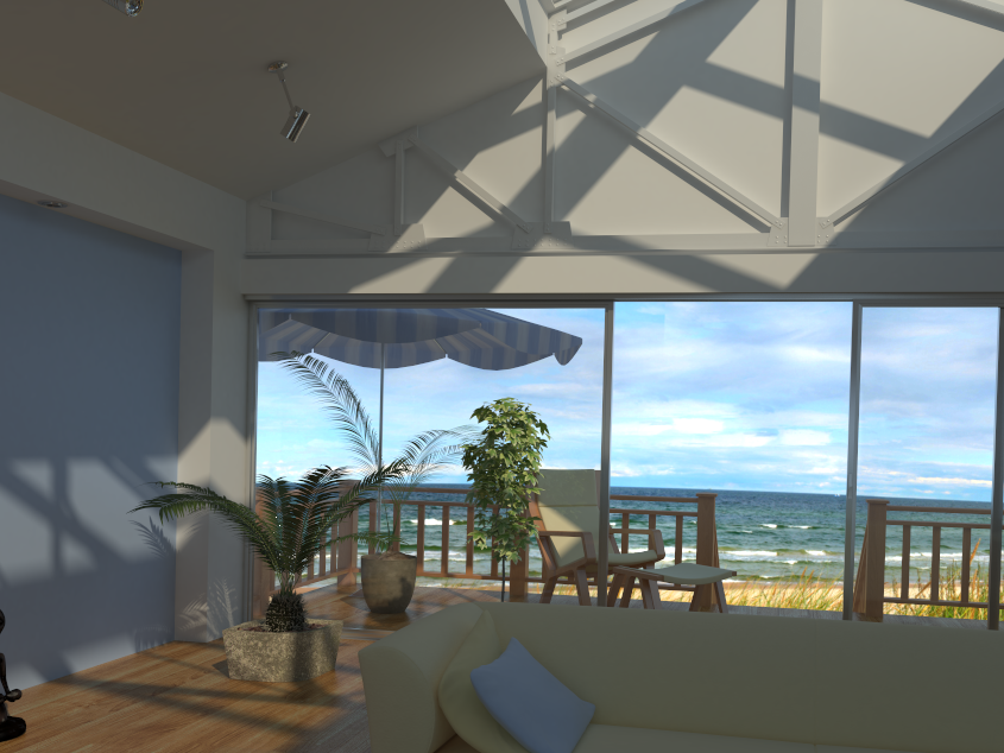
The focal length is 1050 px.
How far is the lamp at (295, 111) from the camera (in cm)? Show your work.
Edge pixels: (278, 61), (295, 142)
True size ≈ 38.0 cm
Apparent size = sqrt((295 - 278)^2 + (142 - 61)^2) = 83 px
Distance from the camera = focal length * true size / apparent size = 1050 * 38.0 / 83 = 480.7 cm
